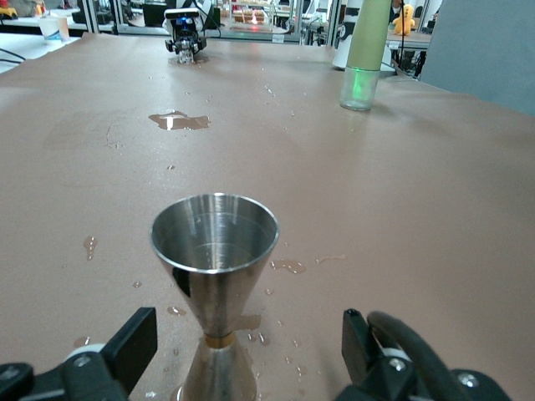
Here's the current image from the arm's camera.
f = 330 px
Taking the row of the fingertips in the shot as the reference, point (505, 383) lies below it.
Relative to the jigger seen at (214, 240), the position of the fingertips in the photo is lower.
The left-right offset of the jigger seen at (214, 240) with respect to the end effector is 1.5 centimeters left.
